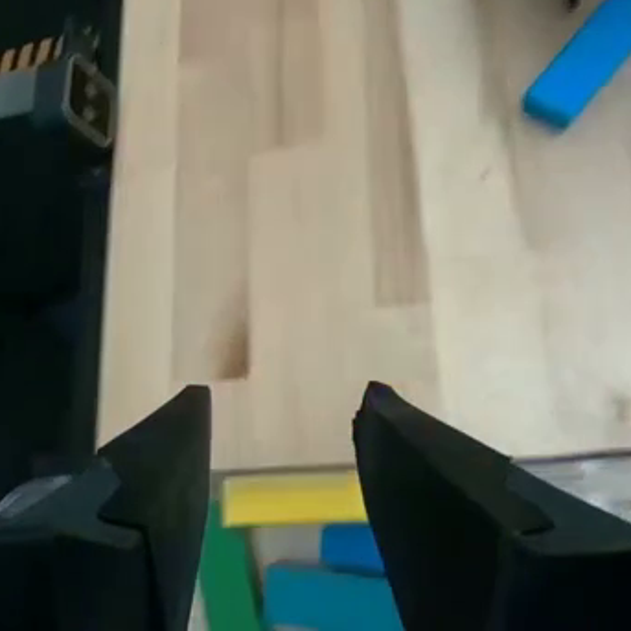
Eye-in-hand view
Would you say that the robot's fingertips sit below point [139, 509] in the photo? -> No.
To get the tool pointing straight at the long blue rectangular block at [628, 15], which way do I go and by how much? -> 17.7 cm right, then 8.6 cm up.
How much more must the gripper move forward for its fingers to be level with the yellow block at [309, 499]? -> About 10.6 cm.
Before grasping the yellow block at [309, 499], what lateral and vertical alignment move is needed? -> 2.1 cm right, then 10.6 cm down.
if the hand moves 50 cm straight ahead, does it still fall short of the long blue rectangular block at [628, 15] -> No.
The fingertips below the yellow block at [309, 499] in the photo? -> No.
